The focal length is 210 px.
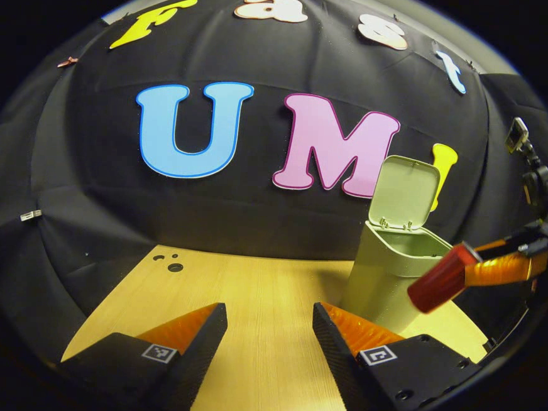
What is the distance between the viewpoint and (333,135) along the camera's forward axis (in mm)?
490

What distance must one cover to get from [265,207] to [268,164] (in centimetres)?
13.9

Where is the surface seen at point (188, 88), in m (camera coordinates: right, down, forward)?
(-0.219, -0.355, 0.410)

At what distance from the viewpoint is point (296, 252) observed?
2.126 feet

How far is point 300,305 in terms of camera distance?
1.499ft

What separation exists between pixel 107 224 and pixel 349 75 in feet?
3.082

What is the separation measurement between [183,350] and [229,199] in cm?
50.5

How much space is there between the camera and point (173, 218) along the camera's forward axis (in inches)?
22.77

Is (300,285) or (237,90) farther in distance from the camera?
(300,285)

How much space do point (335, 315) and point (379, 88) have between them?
0.636 metres

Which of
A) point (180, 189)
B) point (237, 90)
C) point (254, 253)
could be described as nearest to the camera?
point (237, 90)

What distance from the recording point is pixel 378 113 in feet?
1.519

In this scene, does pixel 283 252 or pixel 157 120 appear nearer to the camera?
pixel 157 120

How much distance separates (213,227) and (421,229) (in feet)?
2.027

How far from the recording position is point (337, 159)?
20.41 inches

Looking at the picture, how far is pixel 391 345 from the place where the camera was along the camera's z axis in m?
0.062

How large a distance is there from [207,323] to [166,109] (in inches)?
21.71

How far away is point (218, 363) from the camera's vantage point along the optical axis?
0.254m

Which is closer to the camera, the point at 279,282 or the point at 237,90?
the point at 237,90

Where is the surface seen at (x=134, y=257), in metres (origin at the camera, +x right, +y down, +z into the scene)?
(-0.519, 0.213, 0.594)

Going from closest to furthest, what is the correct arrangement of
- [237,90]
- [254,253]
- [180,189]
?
[237,90]
[180,189]
[254,253]

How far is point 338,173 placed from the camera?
0.534m

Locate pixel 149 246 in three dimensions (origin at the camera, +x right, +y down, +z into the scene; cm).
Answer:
(-46.2, 16.3, 62.6)
